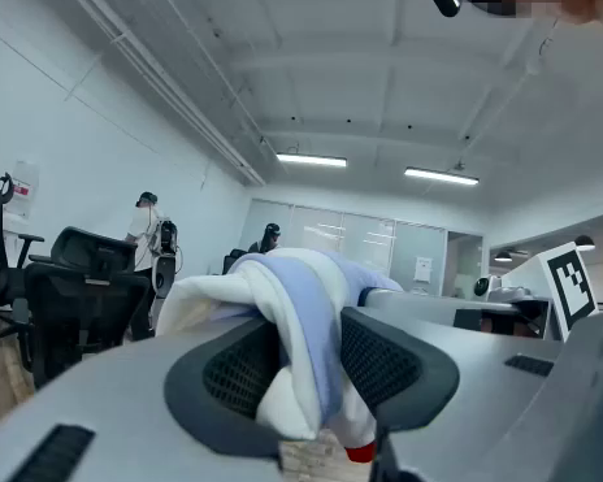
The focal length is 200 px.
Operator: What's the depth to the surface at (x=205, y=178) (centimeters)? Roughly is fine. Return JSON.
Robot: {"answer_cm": 321}
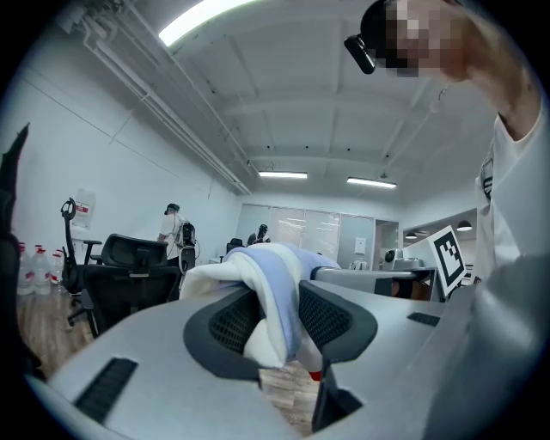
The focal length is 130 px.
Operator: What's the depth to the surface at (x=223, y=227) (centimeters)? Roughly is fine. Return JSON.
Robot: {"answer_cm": 377}
